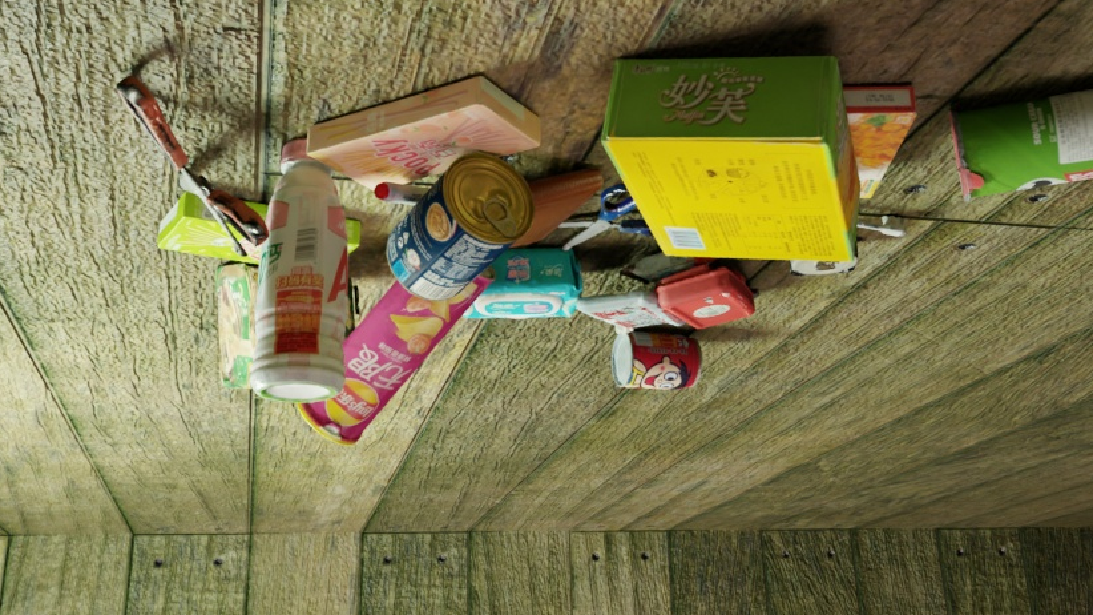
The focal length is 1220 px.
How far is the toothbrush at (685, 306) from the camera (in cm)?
136.5
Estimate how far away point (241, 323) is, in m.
1.127
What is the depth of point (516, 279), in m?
1.176
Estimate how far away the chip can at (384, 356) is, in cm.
112.4
